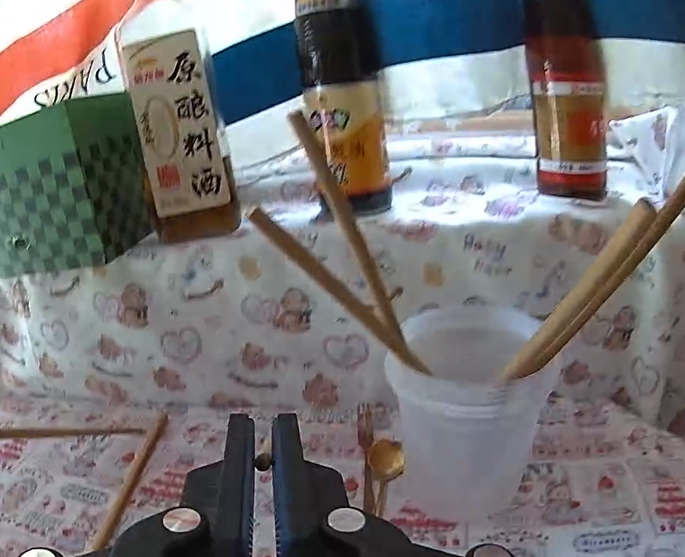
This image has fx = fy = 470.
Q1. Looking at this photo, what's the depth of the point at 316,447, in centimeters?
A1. That's 33 cm.

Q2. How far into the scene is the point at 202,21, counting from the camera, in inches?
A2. I'd estimate 12 in.

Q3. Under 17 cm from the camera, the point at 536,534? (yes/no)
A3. No.

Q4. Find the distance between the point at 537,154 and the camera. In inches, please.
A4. I'd estimate 14 in.

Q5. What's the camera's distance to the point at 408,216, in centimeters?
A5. It's 34 cm away.

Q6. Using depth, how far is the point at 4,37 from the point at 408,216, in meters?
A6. They're about 0.41 m apart.

